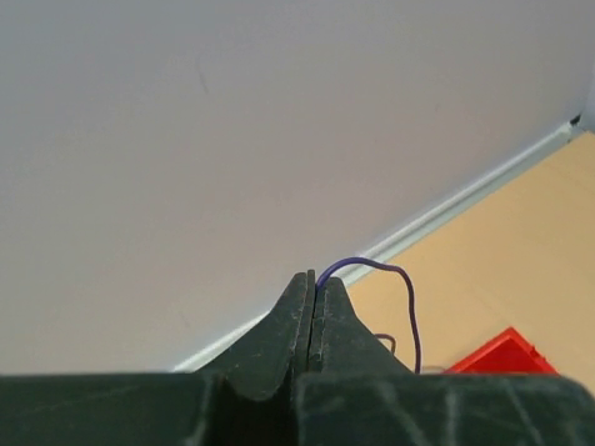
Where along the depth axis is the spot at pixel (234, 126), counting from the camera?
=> 45.5 cm
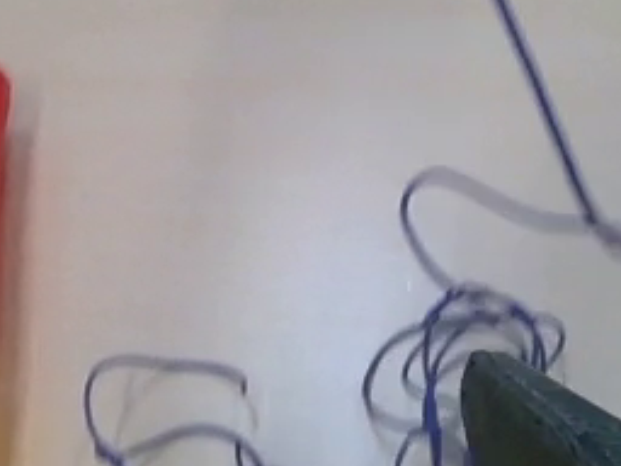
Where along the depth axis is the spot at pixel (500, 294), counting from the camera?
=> 34.1 cm
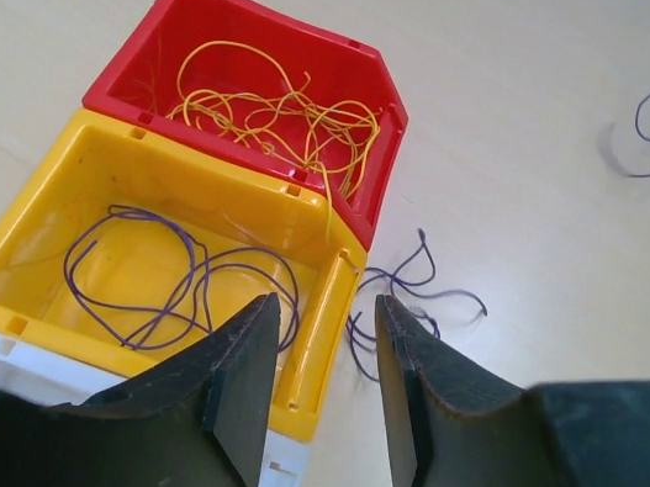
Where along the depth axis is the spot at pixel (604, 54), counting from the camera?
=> 48.8 cm
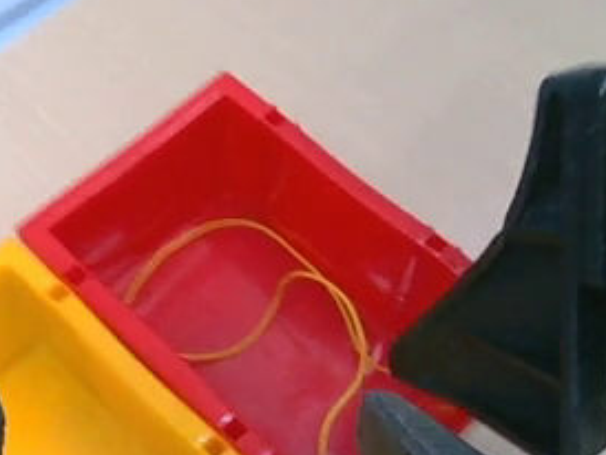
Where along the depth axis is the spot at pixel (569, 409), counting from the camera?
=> 22.0 cm
